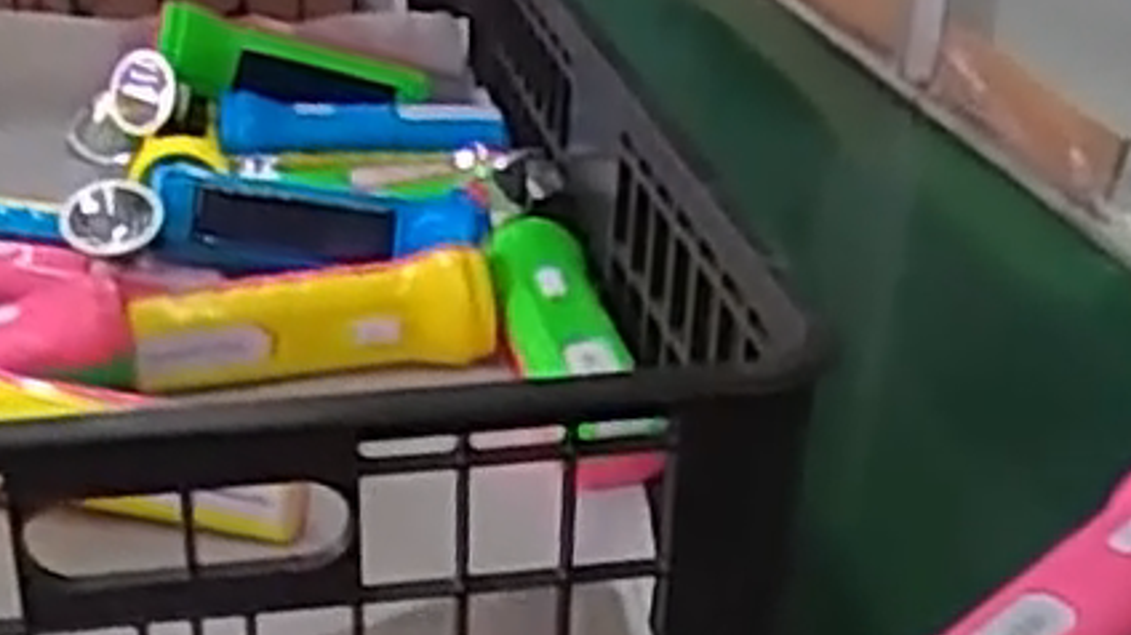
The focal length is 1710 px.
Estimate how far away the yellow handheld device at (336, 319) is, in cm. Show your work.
Edge pixels: (129, 338), (498, 303)
Real span ≈ 16.1 cm
Span in the image = √((498 - 129)² + (338 - 303)²) = 371 px
Depth = focal length × real span / span in the image = 1710 × 16.1 / 371 = 74.2 cm
